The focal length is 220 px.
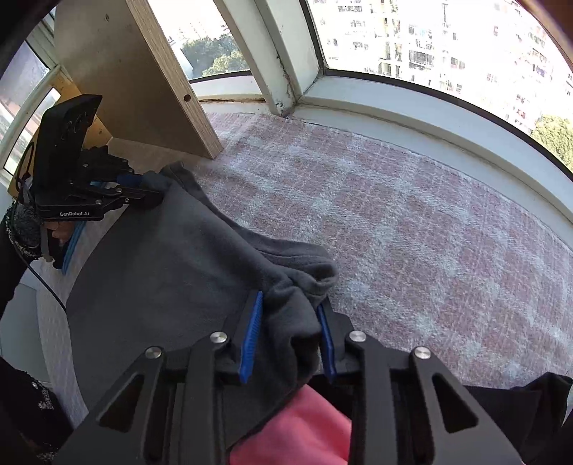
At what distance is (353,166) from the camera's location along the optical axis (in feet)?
0.51

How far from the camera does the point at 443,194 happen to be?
126 mm

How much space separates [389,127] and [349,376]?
0.610ft

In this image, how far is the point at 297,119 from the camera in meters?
0.20

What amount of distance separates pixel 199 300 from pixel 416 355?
13.1 cm

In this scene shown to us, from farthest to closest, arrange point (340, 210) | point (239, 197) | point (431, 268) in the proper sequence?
point (239, 197) > point (340, 210) > point (431, 268)

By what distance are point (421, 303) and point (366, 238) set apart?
5.4 centimetres

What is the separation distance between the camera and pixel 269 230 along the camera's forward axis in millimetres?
157

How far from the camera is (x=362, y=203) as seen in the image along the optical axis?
0.471ft

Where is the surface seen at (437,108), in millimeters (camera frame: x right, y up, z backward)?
(128, 112, -131)

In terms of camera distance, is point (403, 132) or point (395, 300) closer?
point (395, 300)

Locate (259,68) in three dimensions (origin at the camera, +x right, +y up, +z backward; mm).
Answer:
(-25, 152, -152)

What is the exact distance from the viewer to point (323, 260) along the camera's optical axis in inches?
5.12

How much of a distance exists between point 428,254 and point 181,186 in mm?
216

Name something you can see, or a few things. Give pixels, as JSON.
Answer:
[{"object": "pink garment", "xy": [301, 426]}, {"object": "plaid-covered window ledge", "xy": [412, 222]}]

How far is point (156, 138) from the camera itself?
0.25 metres

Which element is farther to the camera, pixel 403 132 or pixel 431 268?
pixel 403 132

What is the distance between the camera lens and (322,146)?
0.17 meters
